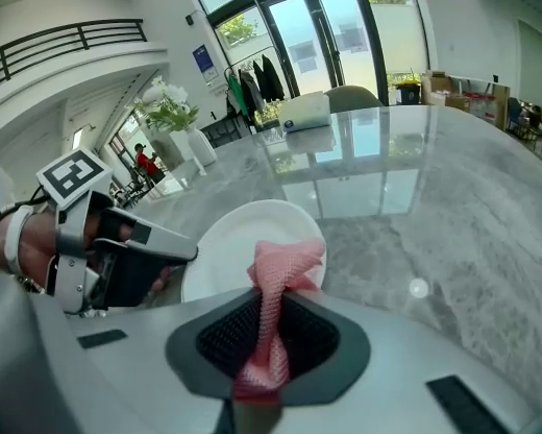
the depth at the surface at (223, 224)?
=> 19.9 centimetres
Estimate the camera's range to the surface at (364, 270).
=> 10.8 centimetres
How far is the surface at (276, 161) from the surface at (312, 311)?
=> 28.0 centimetres
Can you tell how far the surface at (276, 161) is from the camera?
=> 30.1 centimetres
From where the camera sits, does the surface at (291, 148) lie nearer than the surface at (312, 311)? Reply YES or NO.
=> NO
